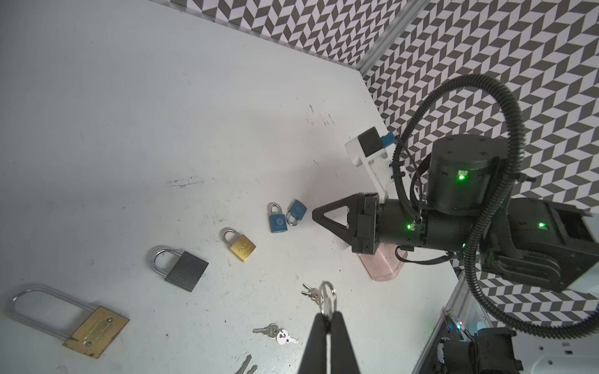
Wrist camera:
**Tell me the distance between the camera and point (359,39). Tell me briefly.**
Approximately 62.5 centimeters.

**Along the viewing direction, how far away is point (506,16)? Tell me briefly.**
Roughly 48.8 centimeters.

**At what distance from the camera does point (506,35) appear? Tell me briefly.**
Somewhere near 49.6 centimeters.

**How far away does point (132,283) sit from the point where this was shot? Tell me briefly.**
Roughly 20.2 centimeters.

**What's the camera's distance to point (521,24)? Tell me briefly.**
Approximately 47.6 centimeters.

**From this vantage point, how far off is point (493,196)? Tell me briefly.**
19.3 centimeters from the camera.

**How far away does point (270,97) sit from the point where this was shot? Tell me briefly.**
Around 40.4 centimeters.

